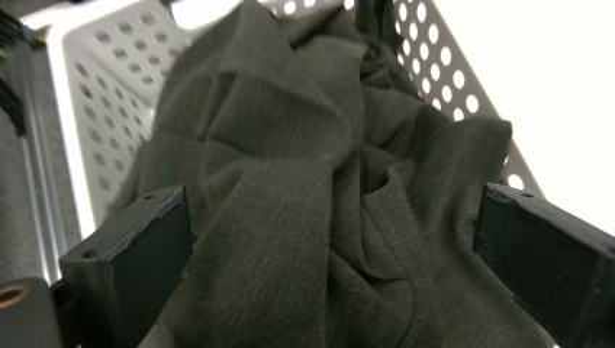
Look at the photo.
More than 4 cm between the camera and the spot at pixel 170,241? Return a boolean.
True

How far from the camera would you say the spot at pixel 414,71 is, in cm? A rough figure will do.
Around 25 cm

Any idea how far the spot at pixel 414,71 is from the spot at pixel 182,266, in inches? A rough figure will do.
Around 9 in

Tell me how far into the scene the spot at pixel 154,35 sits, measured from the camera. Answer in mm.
Around 210 mm

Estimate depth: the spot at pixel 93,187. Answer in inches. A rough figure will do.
Around 6 in

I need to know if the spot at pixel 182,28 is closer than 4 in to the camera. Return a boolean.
False

